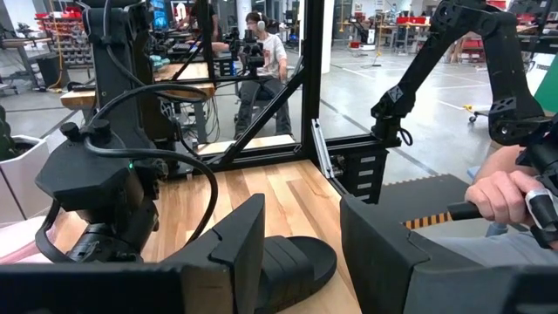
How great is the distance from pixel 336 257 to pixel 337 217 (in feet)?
0.450

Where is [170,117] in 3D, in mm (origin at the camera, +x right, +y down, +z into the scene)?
(-249, -95, 635)

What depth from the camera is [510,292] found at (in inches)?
1.48

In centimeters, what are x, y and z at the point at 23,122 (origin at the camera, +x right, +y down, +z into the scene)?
(-333.7, -48.2, 363.2)

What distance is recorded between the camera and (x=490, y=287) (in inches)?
1.59

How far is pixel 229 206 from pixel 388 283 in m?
0.535

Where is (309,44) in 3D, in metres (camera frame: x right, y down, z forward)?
(0.065, -0.259, 0.632)

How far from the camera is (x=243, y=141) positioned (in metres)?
0.707

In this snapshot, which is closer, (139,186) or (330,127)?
(139,186)

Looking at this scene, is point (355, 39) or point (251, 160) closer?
point (251, 160)

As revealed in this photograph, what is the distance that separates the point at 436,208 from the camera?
6.596ft

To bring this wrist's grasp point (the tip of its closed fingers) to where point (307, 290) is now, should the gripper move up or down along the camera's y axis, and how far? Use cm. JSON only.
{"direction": "down", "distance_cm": 15.5}

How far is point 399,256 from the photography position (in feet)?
0.207

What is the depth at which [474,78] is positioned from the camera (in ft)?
17.650

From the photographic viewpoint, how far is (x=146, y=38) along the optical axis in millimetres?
369

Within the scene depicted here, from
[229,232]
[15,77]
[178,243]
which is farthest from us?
[15,77]

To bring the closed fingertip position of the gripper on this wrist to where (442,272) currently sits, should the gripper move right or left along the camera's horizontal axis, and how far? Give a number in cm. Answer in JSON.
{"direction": "right", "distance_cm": 1.9}

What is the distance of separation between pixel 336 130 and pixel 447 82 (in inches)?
138.92

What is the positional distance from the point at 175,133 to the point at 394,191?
1.947 meters

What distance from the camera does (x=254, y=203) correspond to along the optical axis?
0.307ft

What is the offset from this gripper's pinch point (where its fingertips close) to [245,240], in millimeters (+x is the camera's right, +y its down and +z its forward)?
(-19, 0, -41)

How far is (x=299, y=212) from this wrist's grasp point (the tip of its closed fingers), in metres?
0.462

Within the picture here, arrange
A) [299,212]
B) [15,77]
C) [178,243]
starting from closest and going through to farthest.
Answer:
[178,243]
[299,212]
[15,77]

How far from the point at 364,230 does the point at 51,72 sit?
6.415m

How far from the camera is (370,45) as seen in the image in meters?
5.592

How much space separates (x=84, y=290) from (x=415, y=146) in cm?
332.6
